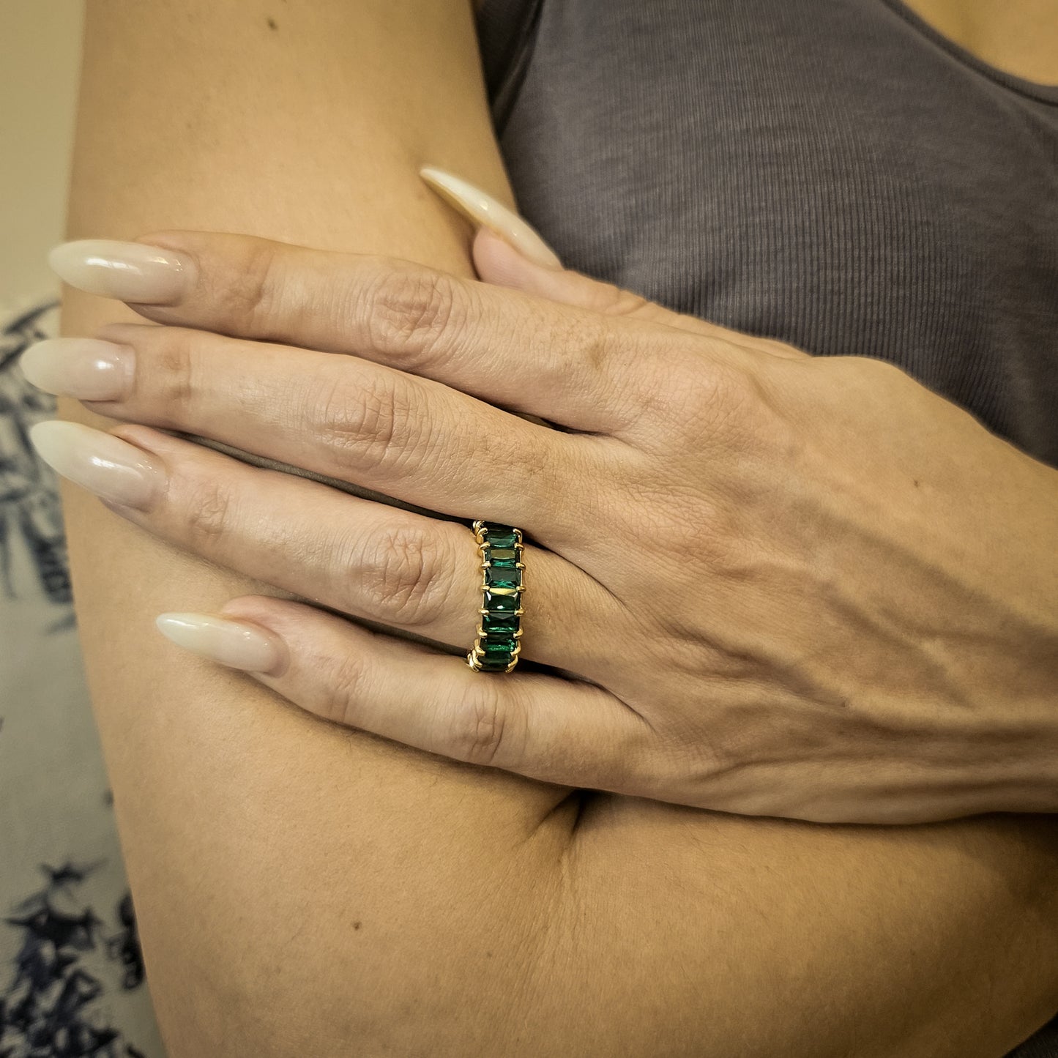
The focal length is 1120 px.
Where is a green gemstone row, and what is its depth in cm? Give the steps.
Pixel: (499, 598)
Opposite edges: (497, 671), (503, 525)
Span in pixels = sqrt((503 - 497)^2 + (671 - 525)^2) = 146 px
Actual span ≈ 2.1 cm
Distance from the camera = focal length * actual span / span in pixels = 1120 * 2.1 / 146 = 16.1 cm
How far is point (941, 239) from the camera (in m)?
0.200
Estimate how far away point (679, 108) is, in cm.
20.4
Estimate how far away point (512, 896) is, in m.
0.161
